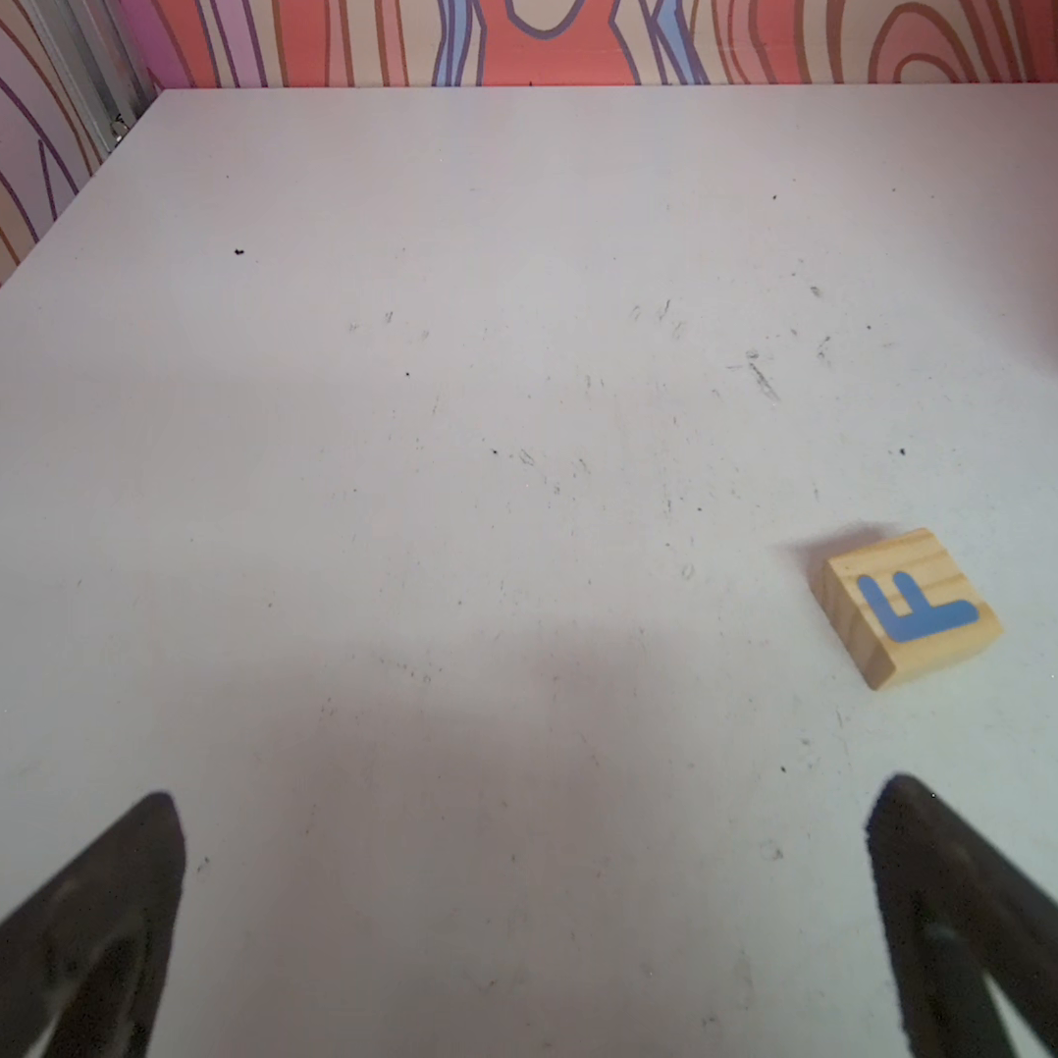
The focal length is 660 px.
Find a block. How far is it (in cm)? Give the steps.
Location: (913, 618)
Endpoints: (842, 641), (961, 572)
Size in pixels = sqrt((961 - 842)^2 + (641 - 572)^2) = 138 px
Real size ≈ 3.3 cm
Depth = focal length * real size / size in pixels = 660 * 3.3 / 138 = 15.8 cm
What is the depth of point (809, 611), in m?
0.174
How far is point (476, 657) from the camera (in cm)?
17.2
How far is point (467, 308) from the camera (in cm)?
25.3
